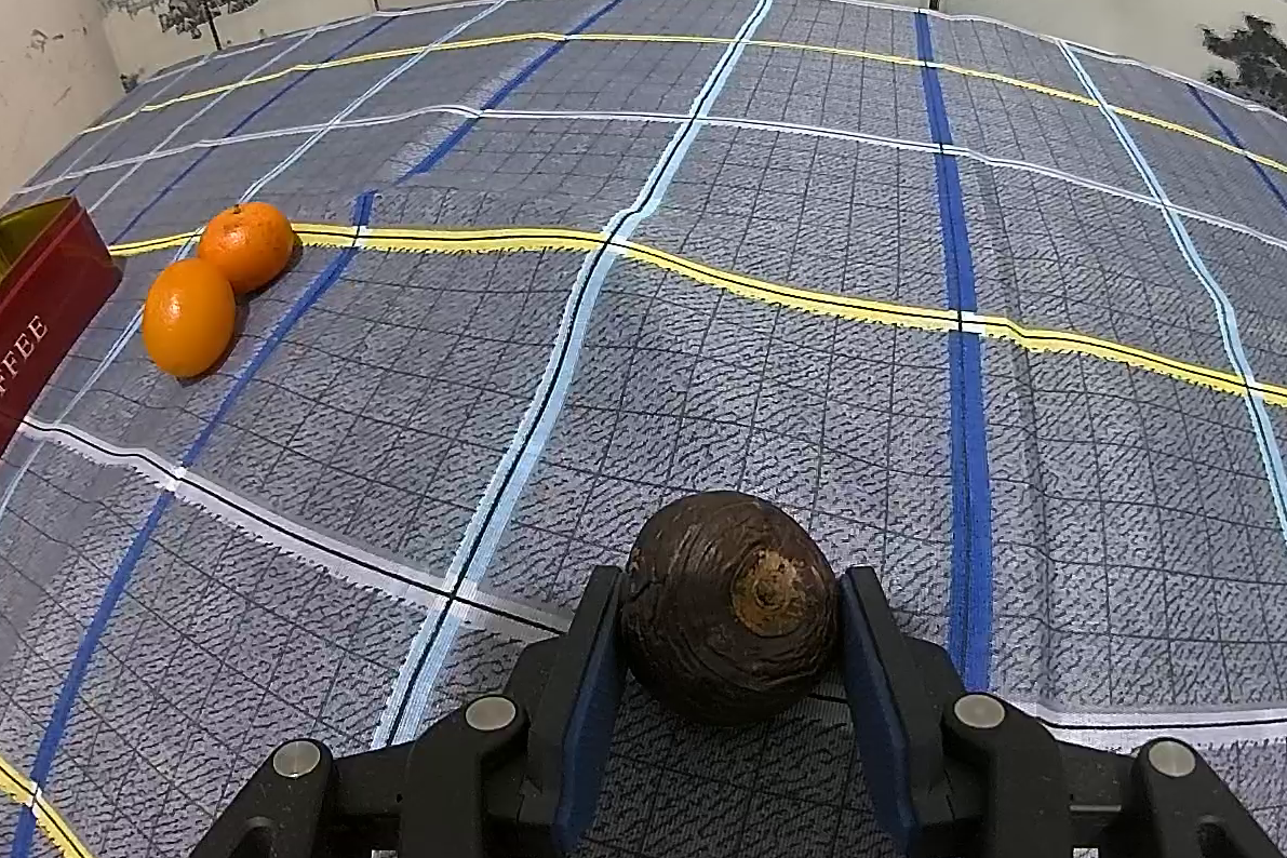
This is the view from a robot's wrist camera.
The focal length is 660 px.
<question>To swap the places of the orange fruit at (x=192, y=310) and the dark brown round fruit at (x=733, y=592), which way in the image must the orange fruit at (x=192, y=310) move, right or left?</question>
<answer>right</answer>
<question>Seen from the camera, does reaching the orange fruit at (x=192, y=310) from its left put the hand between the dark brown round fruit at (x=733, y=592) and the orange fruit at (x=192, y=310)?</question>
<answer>no</answer>
